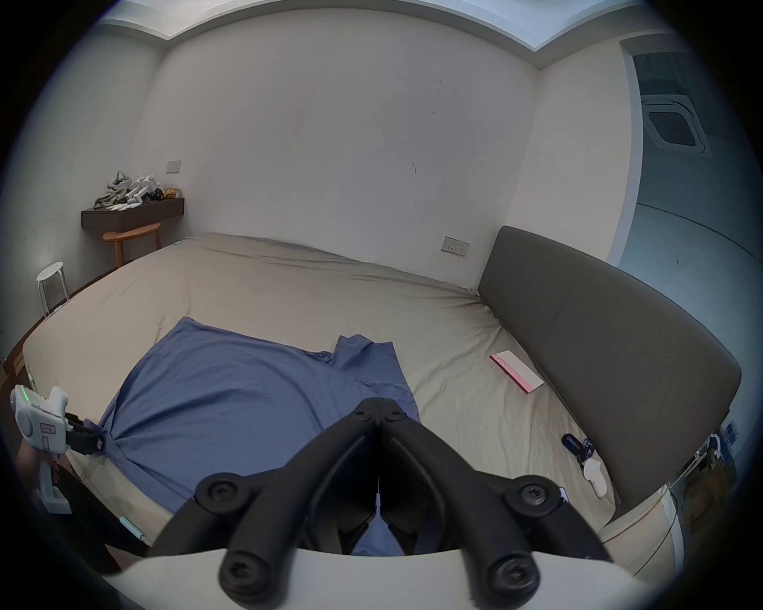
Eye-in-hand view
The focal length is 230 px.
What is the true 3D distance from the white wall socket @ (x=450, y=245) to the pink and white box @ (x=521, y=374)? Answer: 918 millimeters
